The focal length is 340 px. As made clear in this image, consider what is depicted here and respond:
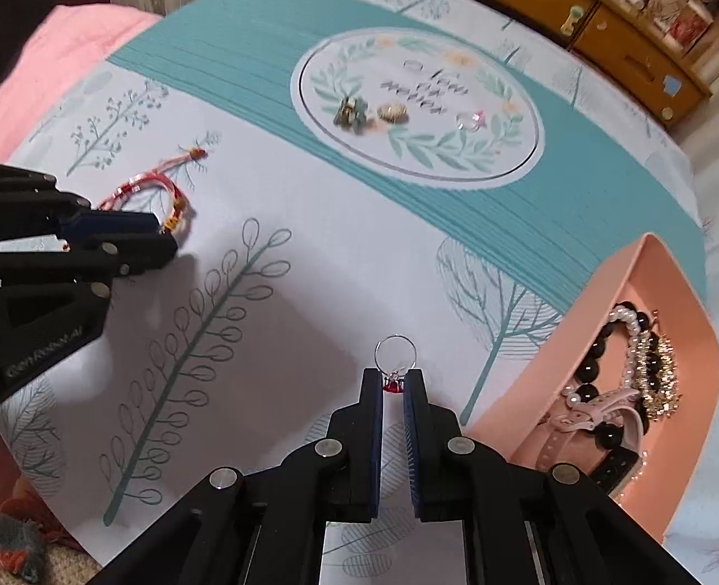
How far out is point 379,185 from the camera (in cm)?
18.8

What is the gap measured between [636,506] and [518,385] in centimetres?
12.3

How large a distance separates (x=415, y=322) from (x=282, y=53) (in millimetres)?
241

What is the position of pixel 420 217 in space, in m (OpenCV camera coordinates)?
(0.034, -0.042, 0.184)

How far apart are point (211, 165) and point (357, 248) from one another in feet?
0.346

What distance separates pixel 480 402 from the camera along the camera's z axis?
15.4cm

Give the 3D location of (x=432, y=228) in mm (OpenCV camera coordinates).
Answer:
(40, -36, 183)

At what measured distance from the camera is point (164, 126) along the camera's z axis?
7.54 inches

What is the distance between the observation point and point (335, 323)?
16.0 centimetres

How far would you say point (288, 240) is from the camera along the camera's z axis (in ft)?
0.563

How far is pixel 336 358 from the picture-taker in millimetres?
155

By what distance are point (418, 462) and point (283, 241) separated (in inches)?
5.11

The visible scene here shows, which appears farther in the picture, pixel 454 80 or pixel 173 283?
pixel 454 80

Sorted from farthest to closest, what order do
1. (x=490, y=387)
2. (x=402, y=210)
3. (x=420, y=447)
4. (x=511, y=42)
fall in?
(x=511, y=42)
(x=402, y=210)
(x=490, y=387)
(x=420, y=447)

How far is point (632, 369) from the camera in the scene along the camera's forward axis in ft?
0.504

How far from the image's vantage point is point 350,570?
0.399ft

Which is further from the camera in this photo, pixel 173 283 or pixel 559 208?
pixel 559 208

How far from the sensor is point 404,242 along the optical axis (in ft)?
0.584

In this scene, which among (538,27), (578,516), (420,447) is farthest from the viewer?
(538,27)

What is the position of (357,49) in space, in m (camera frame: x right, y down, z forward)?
(-0.007, -0.206, 0.236)

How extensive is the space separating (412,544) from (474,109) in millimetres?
285

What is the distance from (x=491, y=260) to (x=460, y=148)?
8.3 centimetres

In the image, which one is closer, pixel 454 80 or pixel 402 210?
pixel 402 210
